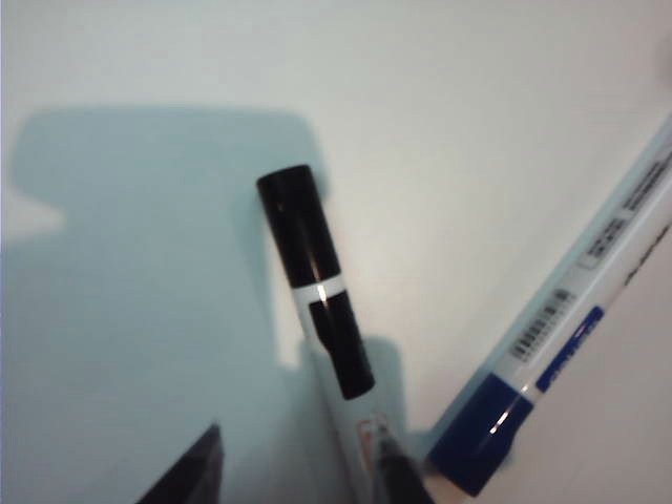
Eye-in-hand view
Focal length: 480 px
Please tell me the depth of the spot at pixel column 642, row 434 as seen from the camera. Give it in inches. Close to 6.0 inches.
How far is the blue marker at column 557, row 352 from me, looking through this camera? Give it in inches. Estimated at 5.3 inches.
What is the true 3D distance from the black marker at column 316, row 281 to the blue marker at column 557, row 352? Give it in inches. They're about 2.8 inches apart.
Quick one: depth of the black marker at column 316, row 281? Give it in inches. Estimated at 5.0 inches.
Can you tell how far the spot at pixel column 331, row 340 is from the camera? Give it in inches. I'd say 5.0 inches.
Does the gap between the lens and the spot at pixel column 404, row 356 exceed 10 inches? nope
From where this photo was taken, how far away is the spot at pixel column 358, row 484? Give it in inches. The depth is 5.2 inches.
